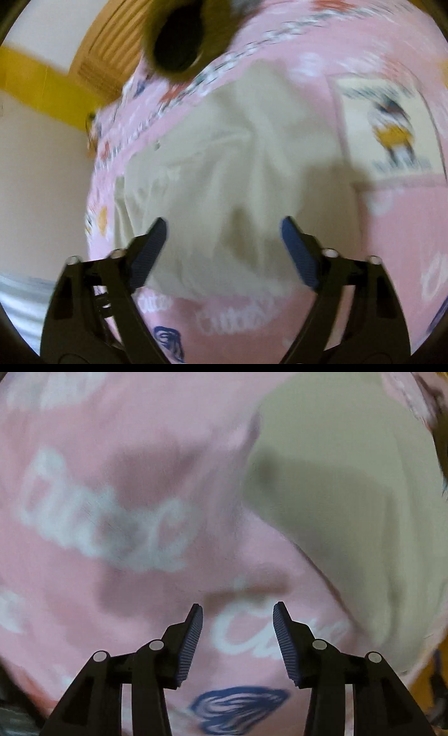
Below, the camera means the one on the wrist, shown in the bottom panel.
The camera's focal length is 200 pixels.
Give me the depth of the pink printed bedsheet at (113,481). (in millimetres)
118 mm

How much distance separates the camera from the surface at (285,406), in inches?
5.4 in

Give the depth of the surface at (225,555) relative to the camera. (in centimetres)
14.6 cm

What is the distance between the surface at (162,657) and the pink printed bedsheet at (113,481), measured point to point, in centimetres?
11.7 cm

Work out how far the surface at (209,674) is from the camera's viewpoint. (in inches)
6.4 in

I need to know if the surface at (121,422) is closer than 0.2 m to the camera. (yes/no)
yes

